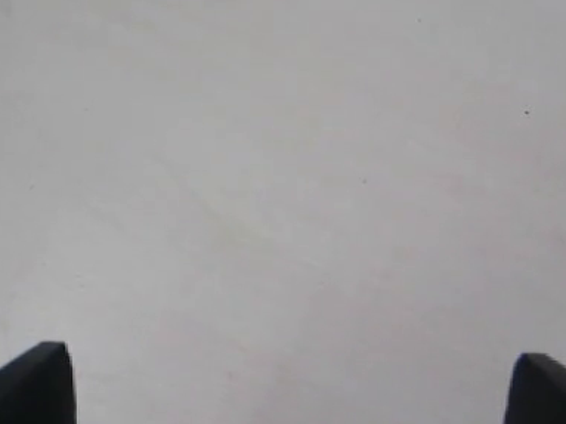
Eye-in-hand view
- Compute the depth of the surface at <58, 282> in camera coordinates.
- 11.2 inches.
- Let me know the depth of the surface at <460, 375>.
- 11.7 inches.
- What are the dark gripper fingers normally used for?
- They are normally used for grasping and holding objects.
- What depth would a depth sensor at the camera report for the tabletop at <288, 114>?
- 13.1 inches.
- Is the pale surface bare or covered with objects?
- The pale surface is bare apart from a few tiny dark specks.
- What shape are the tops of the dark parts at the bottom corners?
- Their tops are rounded at the corners.
- Under 5.3 inches from the camera, the surface at <526, 316>? True or false?
- False.
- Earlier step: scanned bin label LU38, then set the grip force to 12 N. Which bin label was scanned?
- The scanned bin label was LU38.
